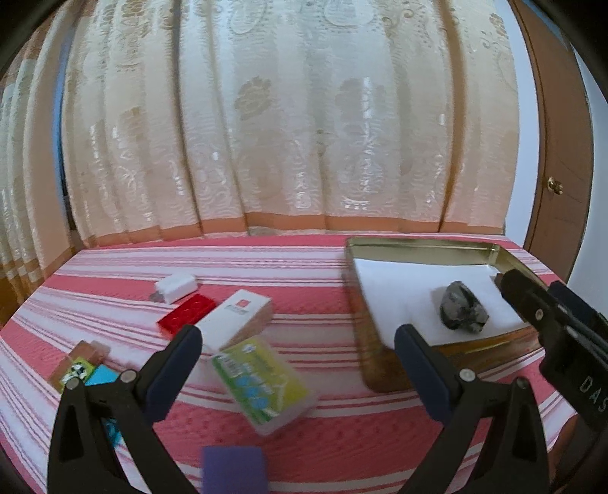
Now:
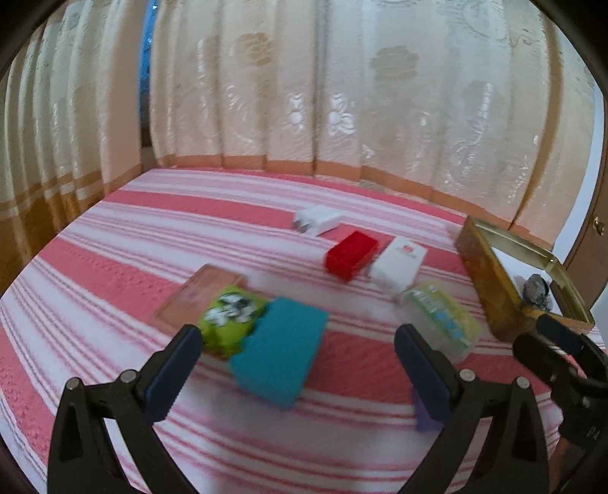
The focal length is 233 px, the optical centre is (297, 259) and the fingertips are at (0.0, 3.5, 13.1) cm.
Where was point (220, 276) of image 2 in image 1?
[85, 349]
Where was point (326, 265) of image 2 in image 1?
[162, 333]
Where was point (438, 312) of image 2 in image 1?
[242, 377]
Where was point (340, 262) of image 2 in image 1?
[172, 329]
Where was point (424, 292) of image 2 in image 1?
[232, 354]
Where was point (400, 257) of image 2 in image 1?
[227, 315]
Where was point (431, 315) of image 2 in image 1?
[231, 382]
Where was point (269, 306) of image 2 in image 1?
[93, 374]
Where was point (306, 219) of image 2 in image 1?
[160, 290]
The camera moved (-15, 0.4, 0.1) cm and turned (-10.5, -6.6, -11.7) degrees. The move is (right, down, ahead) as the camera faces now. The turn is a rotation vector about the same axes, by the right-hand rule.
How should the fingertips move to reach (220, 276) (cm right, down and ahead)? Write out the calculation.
In image 1: (85, 349)
Lens distortion: too large to triangulate
Depth by eye ≈ 18.4 cm
Right of the camera ≈ -6.4 cm
Down from the camera ≈ 1.3 cm
From the fingertips = (right, down, depth) − fingertips = (-6.4, 1.3, 18.4) − (0.0, 3.5, 13.1) = (-6.4, -2.2, 5.3) cm
Between the fingers? no
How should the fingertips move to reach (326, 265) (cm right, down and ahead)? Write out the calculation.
In image 1: (162, 333)
Lens distortion: too large to triangulate
Depth by eye ≈ 22.1 cm
Right of the camera = (x − centre x) × depth ÷ focal length = (326 − 297) × 22.1 ÷ 233 = 2.8 cm
Down from the camera = (y − centre y) × depth ÷ focal length = (265 − 259) × 22.1 ÷ 233 = 0.6 cm
From the fingertips = (right, down, depth) − fingertips = (2.8, 0.6, 22.1) − (0.0, 3.5, 13.1) = (2.8, -2.9, 9.0) cm
Between the fingers? no
